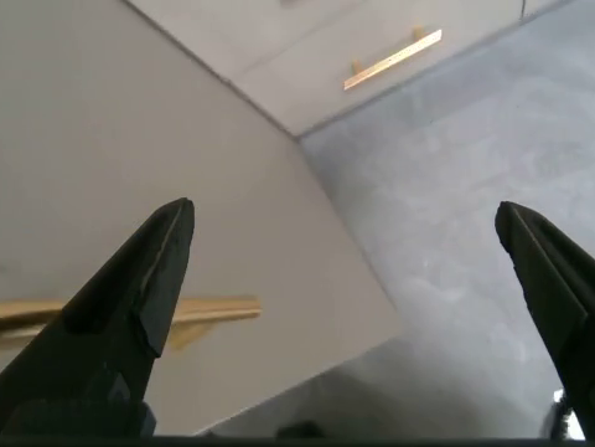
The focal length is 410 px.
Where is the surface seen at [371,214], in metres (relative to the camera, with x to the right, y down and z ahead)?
(0.137, -0.017, 0.740)

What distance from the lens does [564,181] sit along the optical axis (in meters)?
0.632

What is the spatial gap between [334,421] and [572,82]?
0.700m

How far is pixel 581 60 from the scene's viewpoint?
2.073 ft

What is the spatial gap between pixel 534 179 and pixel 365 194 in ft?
0.939

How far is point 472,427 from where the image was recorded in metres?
0.615

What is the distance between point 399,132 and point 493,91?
17.3 cm

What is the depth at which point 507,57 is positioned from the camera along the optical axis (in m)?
0.679

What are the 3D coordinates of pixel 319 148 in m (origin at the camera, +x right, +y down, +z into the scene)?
(0.044, -0.149, 0.803)

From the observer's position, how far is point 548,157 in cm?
64.0

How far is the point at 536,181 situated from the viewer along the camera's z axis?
0.643 m

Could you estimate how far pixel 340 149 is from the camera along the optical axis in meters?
0.788

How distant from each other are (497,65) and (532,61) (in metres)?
0.054

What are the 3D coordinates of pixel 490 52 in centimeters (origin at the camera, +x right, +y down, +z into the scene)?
(34.0, -30.1, 69.3)

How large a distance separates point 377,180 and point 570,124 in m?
0.326

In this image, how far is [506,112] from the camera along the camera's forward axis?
2.189 feet

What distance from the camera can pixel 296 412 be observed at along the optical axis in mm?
748

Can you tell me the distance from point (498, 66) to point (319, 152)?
1.164ft
